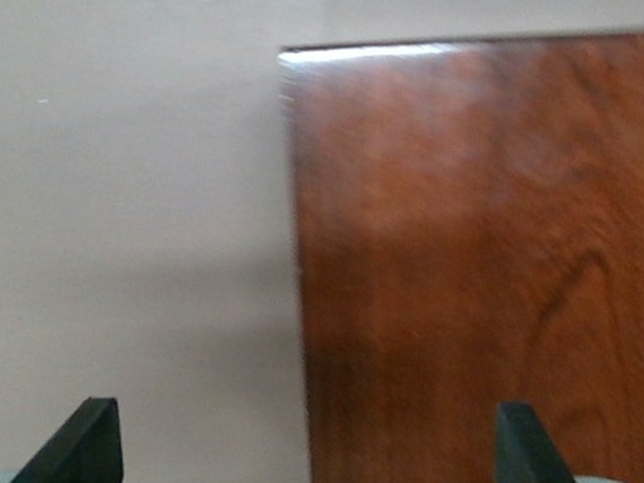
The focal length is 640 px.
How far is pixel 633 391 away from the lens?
0.358m

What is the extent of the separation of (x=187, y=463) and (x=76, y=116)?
0.319 m

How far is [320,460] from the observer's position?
0.358 meters

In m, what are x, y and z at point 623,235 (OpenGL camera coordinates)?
(0.159, 0.003, -0.340)

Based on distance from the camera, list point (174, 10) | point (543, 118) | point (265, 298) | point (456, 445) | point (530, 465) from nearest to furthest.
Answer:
point (530, 465) < point (543, 118) < point (456, 445) < point (174, 10) < point (265, 298)

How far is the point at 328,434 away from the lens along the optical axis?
13.99 inches

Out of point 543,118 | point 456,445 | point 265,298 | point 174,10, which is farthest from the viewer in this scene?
point 265,298

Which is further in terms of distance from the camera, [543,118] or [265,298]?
[265,298]

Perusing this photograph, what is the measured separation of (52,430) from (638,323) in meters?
0.482

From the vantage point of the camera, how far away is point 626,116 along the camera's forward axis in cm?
32.8

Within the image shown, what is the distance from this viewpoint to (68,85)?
1.691 ft

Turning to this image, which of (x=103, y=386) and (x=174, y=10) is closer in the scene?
(x=174, y=10)

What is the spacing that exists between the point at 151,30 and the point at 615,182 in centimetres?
36.8

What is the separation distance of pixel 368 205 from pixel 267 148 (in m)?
0.220

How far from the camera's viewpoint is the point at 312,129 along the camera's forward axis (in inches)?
12.65

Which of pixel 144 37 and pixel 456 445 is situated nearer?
pixel 456 445

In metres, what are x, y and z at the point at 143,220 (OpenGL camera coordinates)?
(-0.151, 0.018, -0.539)

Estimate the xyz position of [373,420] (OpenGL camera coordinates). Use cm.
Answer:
(2.8, -9.8, -35.5)

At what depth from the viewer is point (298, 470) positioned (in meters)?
0.585

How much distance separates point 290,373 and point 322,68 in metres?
0.324

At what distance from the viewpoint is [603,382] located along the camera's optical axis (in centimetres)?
35.6

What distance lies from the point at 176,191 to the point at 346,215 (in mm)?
246

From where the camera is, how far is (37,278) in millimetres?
545
